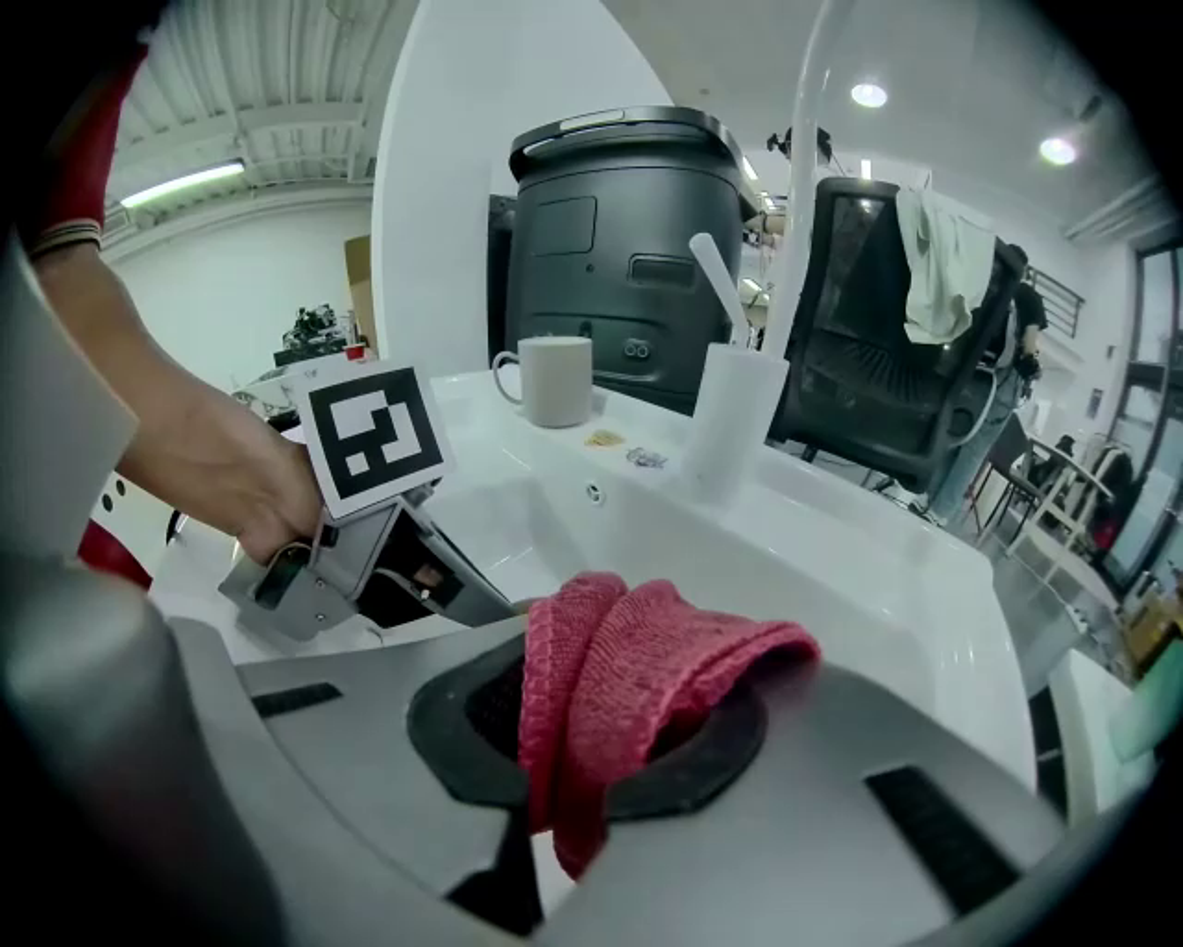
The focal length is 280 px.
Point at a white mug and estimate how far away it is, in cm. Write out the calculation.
Pixel: (557, 363)
Opposite edges: (542, 337), (542, 426)
Size in pixels = 426 − 337 = 89 px
True size ≈ 9.8 cm
Depth = focal length × true size / size in pixels = 280 × 9.8 / 89 = 30.8 cm
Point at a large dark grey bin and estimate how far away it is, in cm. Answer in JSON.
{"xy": [594, 282], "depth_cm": 51.4}
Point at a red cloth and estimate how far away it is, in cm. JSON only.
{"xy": [618, 663], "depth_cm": 6.3}
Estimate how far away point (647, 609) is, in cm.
7.9
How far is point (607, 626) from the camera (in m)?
0.07
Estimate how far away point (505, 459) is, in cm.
35.7
